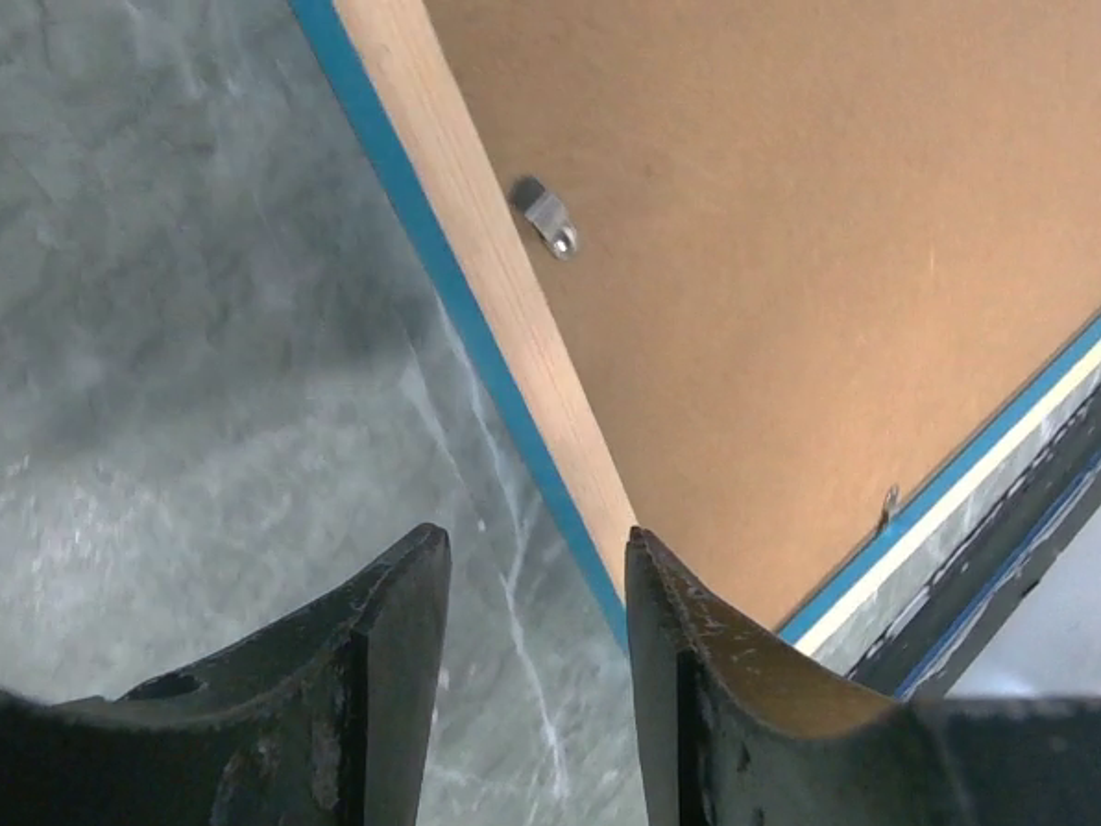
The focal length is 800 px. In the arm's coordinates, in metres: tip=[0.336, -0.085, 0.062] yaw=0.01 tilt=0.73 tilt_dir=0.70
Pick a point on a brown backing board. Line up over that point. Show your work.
Brown backing board: pixel (865, 180)
Where the gripper would land: (414, 440)
Error right in the image ≈ 0.142 m
Error up in the image ≈ 0.052 m
Image right, in the arm's axes = (cos(yaw), sin(yaw)) = (cos(0.01), sin(0.01)) = (1.000, 0.010)
Image up, in the arm's axes = (-sin(yaw), cos(yaw)) = (-0.010, 1.000)
Move = error right × image right + error up × image up = 0.142 × (1.000, 0.010) + 0.052 × (-0.010, 1.000) = (0.141, 0.053) m
Target = tip + move = (0.336, -0.085) + (0.141, 0.053) = (0.477, -0.032) m
Distance to move = √(0.141² + 0.053²) = 0.151 m
Lined up before moving (within 0.02 m)? 0.151 ≥ 0.02, so no
